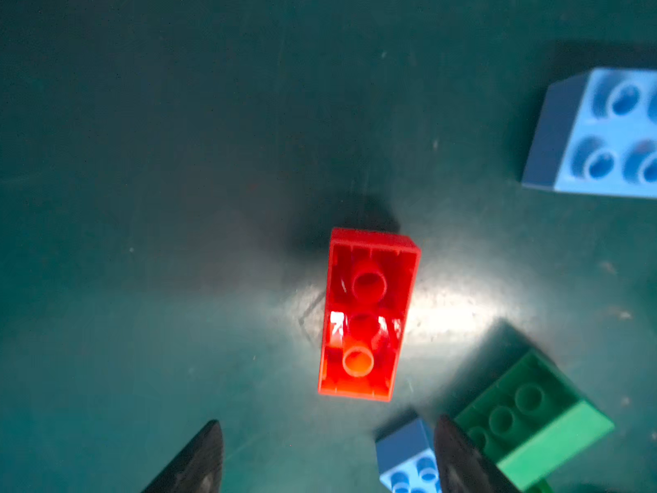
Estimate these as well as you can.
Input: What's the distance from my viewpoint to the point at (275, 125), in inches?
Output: ~4.3in
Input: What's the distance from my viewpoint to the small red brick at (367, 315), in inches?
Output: ~4.3in
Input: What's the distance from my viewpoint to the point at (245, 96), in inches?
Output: ~4.2in
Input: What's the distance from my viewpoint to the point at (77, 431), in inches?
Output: ~6.5in
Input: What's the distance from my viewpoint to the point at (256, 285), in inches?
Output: ~5.1in
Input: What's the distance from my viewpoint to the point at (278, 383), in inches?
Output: ~5.7in
